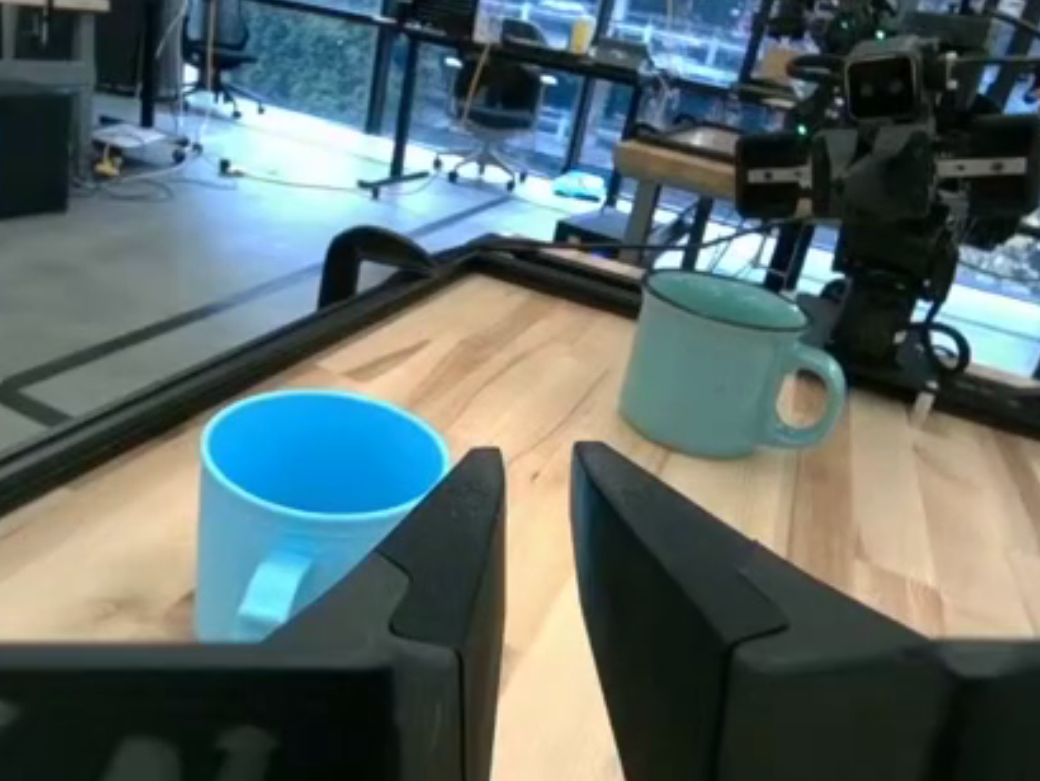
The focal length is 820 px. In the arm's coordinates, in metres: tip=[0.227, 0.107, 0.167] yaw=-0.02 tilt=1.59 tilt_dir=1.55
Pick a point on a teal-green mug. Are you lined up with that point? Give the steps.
Teal-green mug: at (716, 356)
Going straight down, the gripper lands: below the image
Error right in the image ≈ 0.168 m
Error up in the image ≈ 0.378 m
Image right, in the arm's axes = (cos(yaw), sin(yaw)) = (cos(-0.02), sin(-0.02)) = (1.000, -0.020)
Image up, in the arm's axes = (-sin(yaw), cos(yaw)) = (0.020, 1.000)
Move = error right × image right + error up × image up = 0.168 × (1.000, -0.020) + 0.378 × (0.020, 1.000) = (0.176, 0.375) m
Goal = tip + move = (0.227, 0.107) + (0.176, 0.375) = (0.403, 0.482) m
Distance to move = √(0.176² + 0.375²) = 0.414 m
Lined up (within 0.02 m)? 0.414 ≥ 0.02, so no
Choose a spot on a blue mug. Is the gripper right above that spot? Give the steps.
Blue mug: at (323, 460)
Going straight down, the gripper lands: below the image
Error right in the image ≈ -0.045 m
Error up in the image ≈ 0.198 m
Image right, in the arm's axes = (cos(yaw), sin(yaw)) = (cos(-0.02), sin(-0.02)) = (1.000, -0.020)
Image up, in the arm's axes = (-sin(yaw), cos(yaw)) = (0.020, 1.000)
Move = error right × image right + error up × image up = -0.045 × (1.000, -0.020) + 0.198 × (0.020, 1.000) = (-0.041, 0.199) m
Goal = tip + move = (0.227, 0.107) + (-0.041, 0.199) = (0.186, 0.306) m
Distance to move = √((-0.041)² + 0.199²) = 0.203 m
Lined up (within 0.02 m)? 0.203 ≥ 0.02, so no
